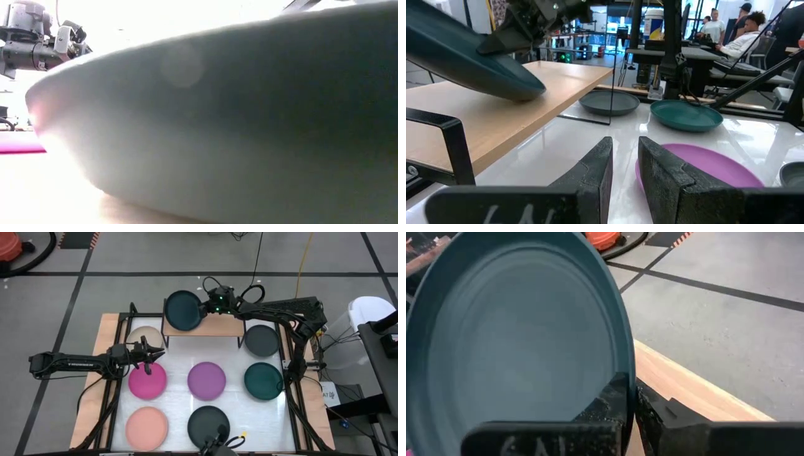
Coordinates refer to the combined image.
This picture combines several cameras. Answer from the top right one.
How far laterally do the gripper fingers have to travel to be aligned with the wooden board at pixel (562, 81), in inches? 3.5 inches to the left
The wooden board at pixel (562, 81): how far in front of the fingers, along the direction the hand points, in inches? 9.8 inches
